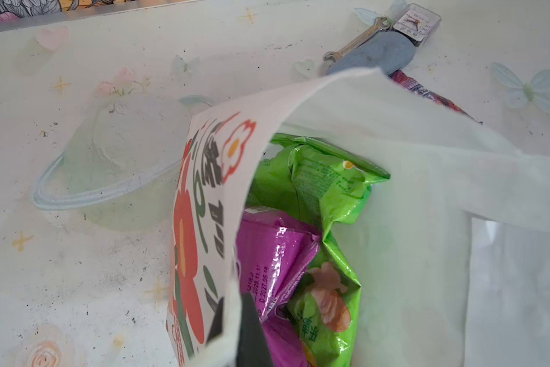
Tracing a straight line with your finger from the small square tag at <415, 22> toward the green packet at <322, 185>, do you move right or left?
A. right
B. left
Answer:
B.
Which way should the camera turn, right or left, for the small square tag at <415, 22> to leave the frame before whatever is at the centre of the current view does?
A. right
B. left
Answer:
B.
If the purple pouch gets picked up only if it is not farther from the camera than the small square tag at <415, 22>, does the purple pouch get picked up?
A. yes
B. no
Answer:
A.
